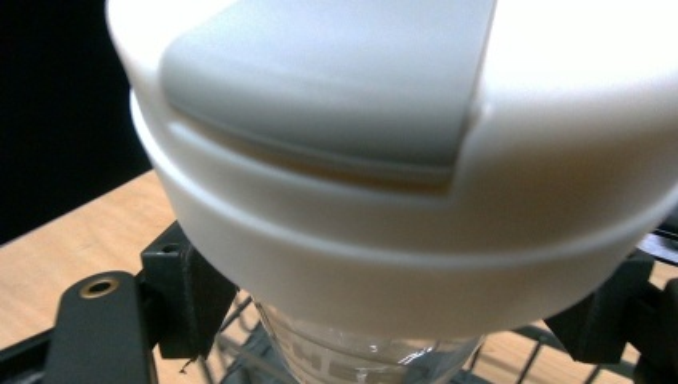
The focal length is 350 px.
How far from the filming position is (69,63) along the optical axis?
73.1 centimetres

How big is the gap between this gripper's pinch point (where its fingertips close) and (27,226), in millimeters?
926

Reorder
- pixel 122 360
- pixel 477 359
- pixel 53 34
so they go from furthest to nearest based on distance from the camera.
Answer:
pixel 53 34, pixel 477 359, pixel 122 360

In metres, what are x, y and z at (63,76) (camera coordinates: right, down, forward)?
(-0.582, -0.245, 0.730)

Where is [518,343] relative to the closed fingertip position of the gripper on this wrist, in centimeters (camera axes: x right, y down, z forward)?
(14.3, 12.1, 17.7)

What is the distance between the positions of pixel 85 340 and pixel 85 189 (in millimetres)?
956

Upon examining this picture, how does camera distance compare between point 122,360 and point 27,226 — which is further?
point 27,226

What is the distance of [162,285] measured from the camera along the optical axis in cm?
7.0

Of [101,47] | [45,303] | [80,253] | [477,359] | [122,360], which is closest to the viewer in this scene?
[122,360]

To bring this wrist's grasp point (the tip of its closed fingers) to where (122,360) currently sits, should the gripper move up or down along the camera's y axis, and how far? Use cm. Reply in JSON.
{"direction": "down", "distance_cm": 1.8}

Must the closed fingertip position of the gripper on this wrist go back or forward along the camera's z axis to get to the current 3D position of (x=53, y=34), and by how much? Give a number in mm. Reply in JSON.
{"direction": "forward", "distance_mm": 581}

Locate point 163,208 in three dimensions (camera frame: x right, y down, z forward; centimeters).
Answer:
(-22.6, 2.2, 44.9)

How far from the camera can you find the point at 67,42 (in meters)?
0.715

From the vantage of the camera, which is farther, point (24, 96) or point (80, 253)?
point (24, 96)

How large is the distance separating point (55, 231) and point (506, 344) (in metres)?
0.504

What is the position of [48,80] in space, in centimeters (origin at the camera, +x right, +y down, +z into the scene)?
(-60.0, -23.0, 71.5)

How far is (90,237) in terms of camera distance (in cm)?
40.3

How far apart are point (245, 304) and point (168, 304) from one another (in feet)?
0.866

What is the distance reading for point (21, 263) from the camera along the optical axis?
0.371 meters

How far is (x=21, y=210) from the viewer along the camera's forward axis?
0.730 metres

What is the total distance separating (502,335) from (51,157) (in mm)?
918

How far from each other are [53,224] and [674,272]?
695 mm

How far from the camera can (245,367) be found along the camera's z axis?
0.267 metres

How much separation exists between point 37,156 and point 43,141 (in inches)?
1.31

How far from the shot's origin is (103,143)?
0.829 meters

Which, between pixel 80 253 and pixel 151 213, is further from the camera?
pixel 151 213

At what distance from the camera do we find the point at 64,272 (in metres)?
0.358
